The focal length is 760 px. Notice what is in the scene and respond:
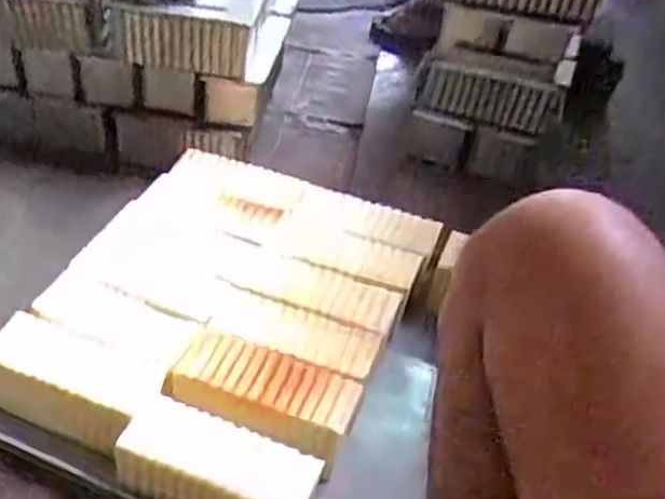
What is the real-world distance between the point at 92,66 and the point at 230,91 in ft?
0.712

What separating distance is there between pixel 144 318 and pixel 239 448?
0.676 feet

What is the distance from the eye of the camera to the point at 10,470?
28.26 inches

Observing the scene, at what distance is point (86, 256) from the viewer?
89.1cm

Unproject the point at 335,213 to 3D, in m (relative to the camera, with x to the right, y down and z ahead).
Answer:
(0.000, -0.045, 1.058)

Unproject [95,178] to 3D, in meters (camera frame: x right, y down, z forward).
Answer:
(-0.398, -0.118, 1.245)

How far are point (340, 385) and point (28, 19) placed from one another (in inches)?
29.61

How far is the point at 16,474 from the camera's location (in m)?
0.716

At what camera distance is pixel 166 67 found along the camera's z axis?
1.164 m

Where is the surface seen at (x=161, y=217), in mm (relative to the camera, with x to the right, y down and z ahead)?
(-226, -41, 986)

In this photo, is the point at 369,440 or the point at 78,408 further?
the point at 369,440

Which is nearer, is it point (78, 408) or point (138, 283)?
point (78, 408)

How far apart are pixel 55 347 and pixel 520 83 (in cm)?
83.0

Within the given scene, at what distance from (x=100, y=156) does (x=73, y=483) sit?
65.5cm

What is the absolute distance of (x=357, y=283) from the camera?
927 mm

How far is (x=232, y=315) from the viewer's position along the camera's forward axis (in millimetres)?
865

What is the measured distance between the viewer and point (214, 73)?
1.163 meters

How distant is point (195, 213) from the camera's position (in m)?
1.011

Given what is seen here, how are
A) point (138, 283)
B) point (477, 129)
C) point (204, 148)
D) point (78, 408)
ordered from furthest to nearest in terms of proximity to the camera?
point (477, 129)
point (204, 148)
point (138, 283)
point (78, 408)

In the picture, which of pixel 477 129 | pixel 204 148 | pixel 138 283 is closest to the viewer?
pixel 138 283

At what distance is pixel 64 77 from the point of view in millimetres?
1177

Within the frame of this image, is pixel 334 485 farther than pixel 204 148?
No

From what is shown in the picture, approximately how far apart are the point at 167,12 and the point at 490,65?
1.597 ft
